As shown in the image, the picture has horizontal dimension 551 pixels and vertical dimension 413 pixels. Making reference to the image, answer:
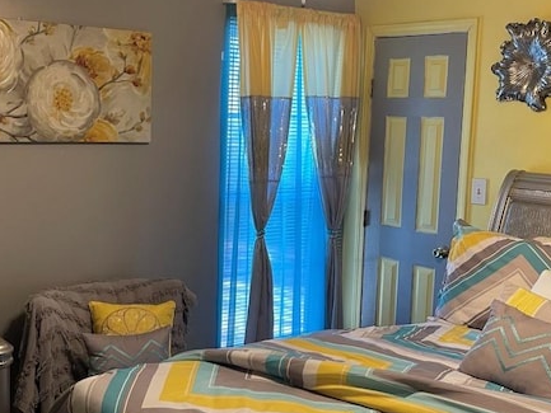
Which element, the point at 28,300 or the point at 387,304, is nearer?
the point at 28,300

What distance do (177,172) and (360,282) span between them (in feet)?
4.47

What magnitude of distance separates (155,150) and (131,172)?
163mm

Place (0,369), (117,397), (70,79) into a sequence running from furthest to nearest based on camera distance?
(70,79) → (0,369) → (117,397)

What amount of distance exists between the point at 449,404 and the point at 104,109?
205 centimetres

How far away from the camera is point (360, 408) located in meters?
2.13

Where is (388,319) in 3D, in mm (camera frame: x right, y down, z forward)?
(643, 645, 4272)

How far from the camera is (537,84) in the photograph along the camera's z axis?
11.4 ft

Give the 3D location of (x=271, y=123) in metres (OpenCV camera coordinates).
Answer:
(-0.02, -0.43, 3.86)

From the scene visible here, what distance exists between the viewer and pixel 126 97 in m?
3.41

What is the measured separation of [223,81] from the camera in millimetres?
3761

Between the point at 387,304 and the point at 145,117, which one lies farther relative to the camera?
the point at 387,304

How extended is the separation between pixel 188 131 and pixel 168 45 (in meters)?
0.43

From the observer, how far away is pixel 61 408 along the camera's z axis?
2384 mm

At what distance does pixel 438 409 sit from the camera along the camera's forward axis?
205 centimetres

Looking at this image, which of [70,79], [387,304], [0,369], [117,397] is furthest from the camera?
[387,304]

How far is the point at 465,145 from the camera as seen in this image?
12.5 ft

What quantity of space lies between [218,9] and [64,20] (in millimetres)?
822

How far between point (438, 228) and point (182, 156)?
1402 millimetres

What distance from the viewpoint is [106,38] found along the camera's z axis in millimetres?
3315

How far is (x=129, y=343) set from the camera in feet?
10.3

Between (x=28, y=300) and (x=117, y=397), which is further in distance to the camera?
(x=28, y=300)

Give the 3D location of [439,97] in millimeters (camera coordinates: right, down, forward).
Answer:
(849, -567, 3905)
